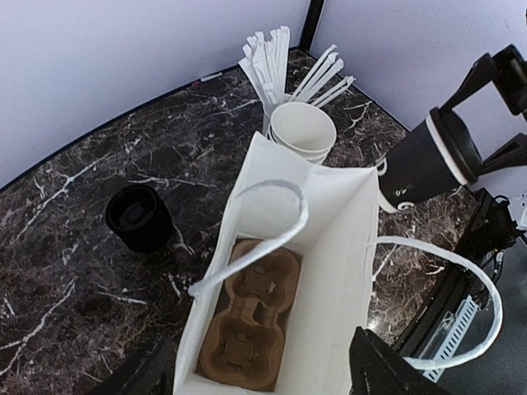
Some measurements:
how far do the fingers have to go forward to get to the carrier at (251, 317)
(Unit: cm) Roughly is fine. That'd be 20 centimeters.
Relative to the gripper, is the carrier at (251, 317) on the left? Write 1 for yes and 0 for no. 1
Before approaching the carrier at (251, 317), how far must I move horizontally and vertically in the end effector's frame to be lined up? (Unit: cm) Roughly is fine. Go 1 centimeter to the left and 21 centimeters down.
